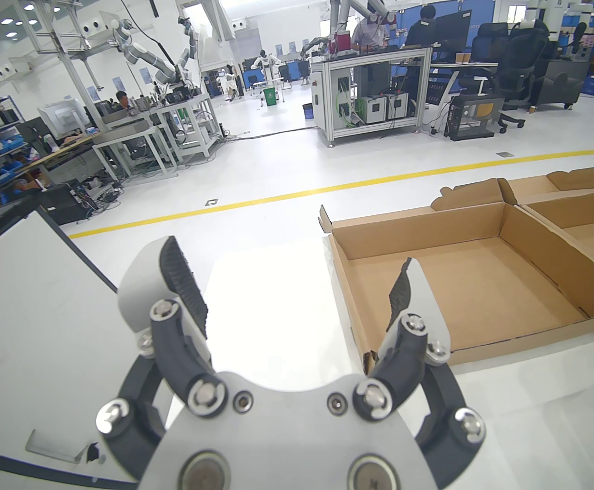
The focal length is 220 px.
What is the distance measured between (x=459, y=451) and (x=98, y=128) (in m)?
4.659

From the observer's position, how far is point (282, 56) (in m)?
5.205

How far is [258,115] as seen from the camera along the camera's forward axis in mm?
4893

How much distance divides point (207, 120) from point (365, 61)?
2520 millimetres

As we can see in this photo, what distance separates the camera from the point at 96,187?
3.203m

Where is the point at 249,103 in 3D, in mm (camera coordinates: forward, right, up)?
(5862, -1074, 3898)

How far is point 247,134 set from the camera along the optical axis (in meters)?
4.037

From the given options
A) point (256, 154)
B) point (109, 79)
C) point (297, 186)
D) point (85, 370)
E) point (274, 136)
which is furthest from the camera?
point (109, 79)

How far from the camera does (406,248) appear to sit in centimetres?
40.3

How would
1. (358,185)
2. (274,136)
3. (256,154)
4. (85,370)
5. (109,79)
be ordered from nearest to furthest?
(85,370) → (358,185) → (256,154) → (274,136) → (109,79)

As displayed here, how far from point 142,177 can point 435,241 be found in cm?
390.8

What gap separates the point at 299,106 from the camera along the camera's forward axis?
4.856 meters

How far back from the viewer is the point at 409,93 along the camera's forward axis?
2827mm

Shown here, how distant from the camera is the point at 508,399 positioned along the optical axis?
8.46 inches

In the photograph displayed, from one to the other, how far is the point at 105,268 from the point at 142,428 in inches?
85.25

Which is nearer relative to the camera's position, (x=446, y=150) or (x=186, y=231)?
(x=186, y=231)

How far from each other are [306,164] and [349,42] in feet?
5.008

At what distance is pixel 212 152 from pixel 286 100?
3116mm

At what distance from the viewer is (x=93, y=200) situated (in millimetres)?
2575

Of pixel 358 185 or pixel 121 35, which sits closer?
pixel 358 185

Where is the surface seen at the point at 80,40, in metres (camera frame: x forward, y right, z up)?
(2.770, -3.020, 2.992)

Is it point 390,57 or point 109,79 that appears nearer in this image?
point 390,57

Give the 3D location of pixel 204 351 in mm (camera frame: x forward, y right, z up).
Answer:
(84, -32, -40)
